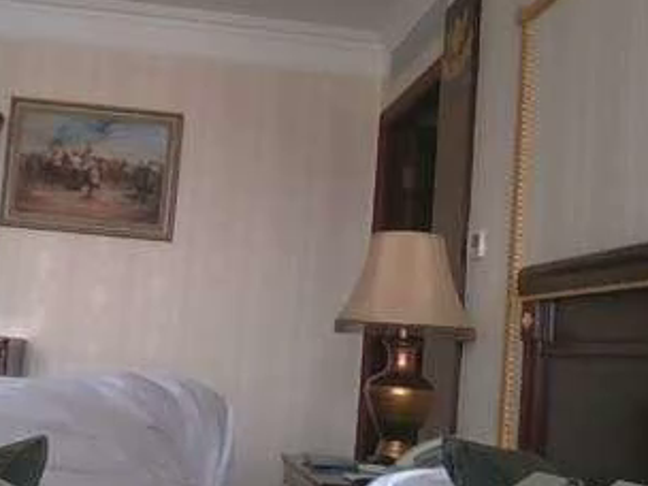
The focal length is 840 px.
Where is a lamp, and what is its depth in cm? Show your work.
Location: (408, 293)
Edges: (378, 232), (428, 413)
Size in pixels = √((428 - 378)² + (413 - 232)²) = 188 px
Actual size ≈ 55.0 cm
Distance = focal length · actual size / size in pixels = 840 · 55.0 / 188 = 245.7 cm
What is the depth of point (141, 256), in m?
3.677
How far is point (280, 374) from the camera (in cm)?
366.6
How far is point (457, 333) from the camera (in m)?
2.429
